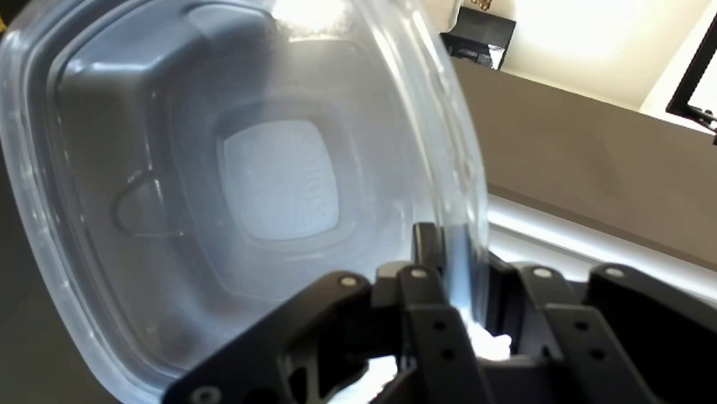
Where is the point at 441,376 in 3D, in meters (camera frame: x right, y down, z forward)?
(0.014, 0.030, 0.081)

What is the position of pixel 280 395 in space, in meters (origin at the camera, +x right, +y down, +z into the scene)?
(-0.014, 0.035, 0.086)

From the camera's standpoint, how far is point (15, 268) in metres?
0.258

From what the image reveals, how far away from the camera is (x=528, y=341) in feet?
0.316

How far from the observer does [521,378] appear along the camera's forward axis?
0.091 m

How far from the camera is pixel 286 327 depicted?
10.3 cm

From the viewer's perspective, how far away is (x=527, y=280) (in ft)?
0.402

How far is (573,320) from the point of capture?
0.099m

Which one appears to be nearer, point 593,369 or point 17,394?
point 593,369

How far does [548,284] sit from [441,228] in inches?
1.55

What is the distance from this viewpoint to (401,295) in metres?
0.118

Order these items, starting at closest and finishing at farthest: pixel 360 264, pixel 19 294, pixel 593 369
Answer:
1. pixel 593 369
2. pixel 360 264
3. pixel 19 294

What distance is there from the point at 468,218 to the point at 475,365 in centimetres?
6.9

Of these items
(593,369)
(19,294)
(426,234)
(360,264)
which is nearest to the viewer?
(593,369)

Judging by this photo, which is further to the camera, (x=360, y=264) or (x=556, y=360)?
(x=360, y=264)

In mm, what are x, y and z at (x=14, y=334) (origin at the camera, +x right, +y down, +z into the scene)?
(-197, 76, 270)

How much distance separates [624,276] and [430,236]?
0.179 ft

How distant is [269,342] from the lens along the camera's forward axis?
9.8cm

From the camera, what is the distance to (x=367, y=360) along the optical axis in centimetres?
12.4

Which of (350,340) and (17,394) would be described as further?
(17,394)

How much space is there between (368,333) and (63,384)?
0.298 meters
